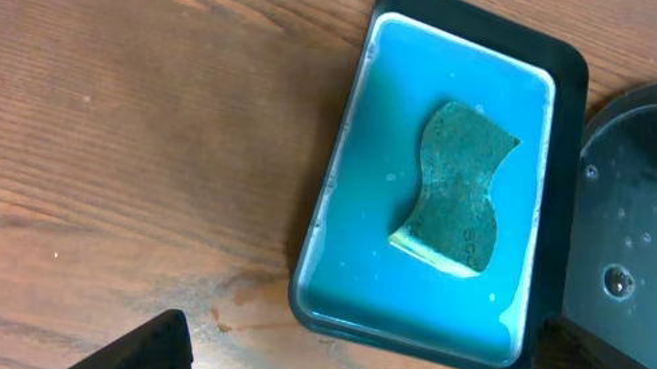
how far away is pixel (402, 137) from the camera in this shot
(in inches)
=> ~13.3 in.
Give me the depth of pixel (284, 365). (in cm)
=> ~29.1 cm.
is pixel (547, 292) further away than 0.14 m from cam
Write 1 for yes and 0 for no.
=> 1
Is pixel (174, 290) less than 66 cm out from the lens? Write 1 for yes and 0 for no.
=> 1
